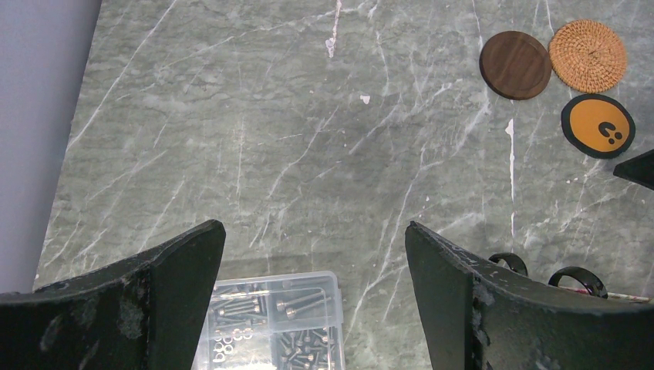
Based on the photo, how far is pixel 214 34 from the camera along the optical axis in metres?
0.394

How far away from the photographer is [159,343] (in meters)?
0.092

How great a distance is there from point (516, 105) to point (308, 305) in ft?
1.111

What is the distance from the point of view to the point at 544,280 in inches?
14.53

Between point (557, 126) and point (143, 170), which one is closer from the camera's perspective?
point (143, 170)

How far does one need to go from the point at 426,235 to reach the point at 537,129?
1.191ft

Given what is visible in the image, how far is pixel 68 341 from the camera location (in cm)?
6.0

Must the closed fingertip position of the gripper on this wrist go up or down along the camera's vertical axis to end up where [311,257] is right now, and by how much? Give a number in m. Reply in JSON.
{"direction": "down", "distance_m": 0.058}

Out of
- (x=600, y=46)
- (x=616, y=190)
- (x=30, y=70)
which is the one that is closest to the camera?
(x=30, y=70)

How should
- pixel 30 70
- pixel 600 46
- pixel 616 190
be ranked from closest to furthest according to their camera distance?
pixel 30 70
pixel 616 190
pixel 600 46

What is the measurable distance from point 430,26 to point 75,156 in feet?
1.446

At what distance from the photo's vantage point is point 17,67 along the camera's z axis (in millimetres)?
322

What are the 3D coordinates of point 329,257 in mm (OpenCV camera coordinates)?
(4, 76, 359)

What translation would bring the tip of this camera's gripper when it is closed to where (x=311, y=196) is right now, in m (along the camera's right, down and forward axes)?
(-0.009, -0.007, 0.220)

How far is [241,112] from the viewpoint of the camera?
380 mm

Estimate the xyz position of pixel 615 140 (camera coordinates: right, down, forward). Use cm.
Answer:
(35.1, -5.6, 40.0)

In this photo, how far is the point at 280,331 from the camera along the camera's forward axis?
1.063 feet

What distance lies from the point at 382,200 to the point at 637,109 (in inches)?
13.65

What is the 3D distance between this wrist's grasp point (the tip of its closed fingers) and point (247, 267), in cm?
22.7

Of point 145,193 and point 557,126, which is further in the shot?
point 557,126

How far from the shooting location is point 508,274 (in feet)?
0.283

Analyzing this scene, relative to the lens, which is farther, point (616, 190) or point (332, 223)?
point (616, 190)

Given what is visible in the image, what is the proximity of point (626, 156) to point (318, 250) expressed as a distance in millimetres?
391

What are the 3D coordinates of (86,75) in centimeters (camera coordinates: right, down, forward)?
(-27.3, -12.8, 37.6)

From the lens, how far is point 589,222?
15.10 inches

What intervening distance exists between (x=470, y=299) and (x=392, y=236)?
288mm

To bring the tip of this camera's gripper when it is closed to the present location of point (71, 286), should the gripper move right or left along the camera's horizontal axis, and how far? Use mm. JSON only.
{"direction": "left", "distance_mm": 51}
